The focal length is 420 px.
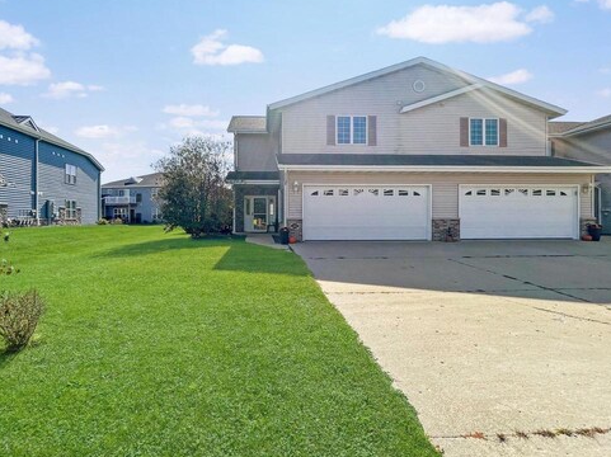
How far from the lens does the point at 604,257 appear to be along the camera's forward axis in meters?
13.4

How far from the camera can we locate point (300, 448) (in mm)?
2997

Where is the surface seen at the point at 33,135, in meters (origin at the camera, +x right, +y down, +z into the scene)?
(-18.90, -6.49, 27.74)

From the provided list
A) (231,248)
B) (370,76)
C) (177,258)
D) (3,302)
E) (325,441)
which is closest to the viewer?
(325,441)

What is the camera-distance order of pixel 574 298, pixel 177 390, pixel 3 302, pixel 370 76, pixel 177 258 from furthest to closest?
pixel 370 76 → pixel 177 258 → pixel 574 298 → pixel 3 302 → pixel 177 390

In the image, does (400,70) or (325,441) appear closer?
(325,441)

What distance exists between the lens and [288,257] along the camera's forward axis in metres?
12.5

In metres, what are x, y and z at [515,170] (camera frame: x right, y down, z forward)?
(8.34, -2.34, 17.15)

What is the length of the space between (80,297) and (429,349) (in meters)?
5.77

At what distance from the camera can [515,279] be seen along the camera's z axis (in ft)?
31.9

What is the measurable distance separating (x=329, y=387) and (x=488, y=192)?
1596cm

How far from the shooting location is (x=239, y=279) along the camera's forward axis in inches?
343

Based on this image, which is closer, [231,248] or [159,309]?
[159,309]

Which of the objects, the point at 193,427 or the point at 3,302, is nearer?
the point at 193,427

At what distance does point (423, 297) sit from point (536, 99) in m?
16.0

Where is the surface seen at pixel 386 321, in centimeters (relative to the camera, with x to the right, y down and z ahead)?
(118, 136, 624)

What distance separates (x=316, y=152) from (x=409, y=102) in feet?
16.2

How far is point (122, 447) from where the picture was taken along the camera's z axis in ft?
9.56

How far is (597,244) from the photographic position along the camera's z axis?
16869mm

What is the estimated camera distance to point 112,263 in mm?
11310

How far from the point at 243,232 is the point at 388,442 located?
19.2 meters

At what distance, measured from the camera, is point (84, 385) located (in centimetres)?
384

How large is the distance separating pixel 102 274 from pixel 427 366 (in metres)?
7.68
